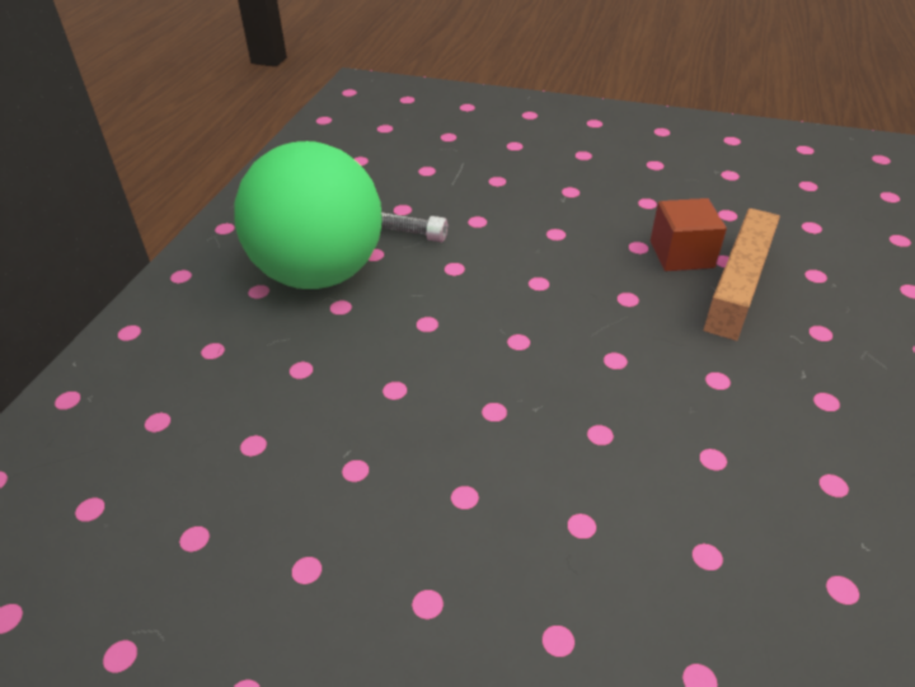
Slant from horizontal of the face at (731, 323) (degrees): 90
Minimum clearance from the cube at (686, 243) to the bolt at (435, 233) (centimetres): 10.4
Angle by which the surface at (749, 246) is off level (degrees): 0
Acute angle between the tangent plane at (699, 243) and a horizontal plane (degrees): 90
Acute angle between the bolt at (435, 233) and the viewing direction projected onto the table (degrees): 73
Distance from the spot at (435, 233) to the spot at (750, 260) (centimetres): 15.1
